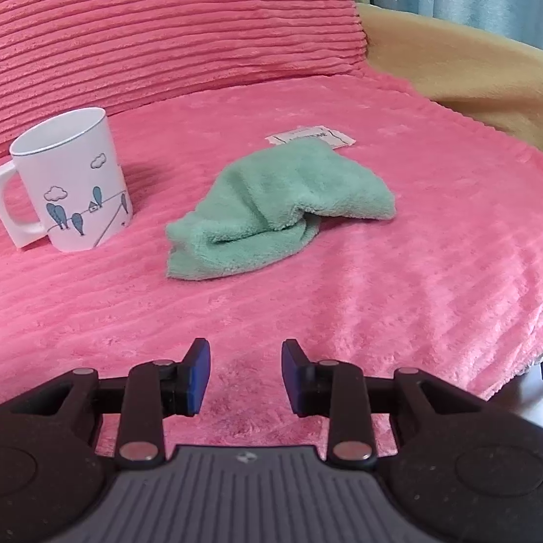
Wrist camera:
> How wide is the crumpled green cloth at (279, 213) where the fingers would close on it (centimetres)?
8.1 centimetres.
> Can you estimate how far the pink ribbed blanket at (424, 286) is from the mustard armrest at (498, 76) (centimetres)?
42.4 centimetres.
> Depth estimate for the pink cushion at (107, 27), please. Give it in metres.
0.416 metres.
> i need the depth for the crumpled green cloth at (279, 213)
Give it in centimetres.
24.8 centimetres.
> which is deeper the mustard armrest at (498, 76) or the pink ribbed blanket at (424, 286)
The mustard armrest.
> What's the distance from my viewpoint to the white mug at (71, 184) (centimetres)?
24.0 centimetres.
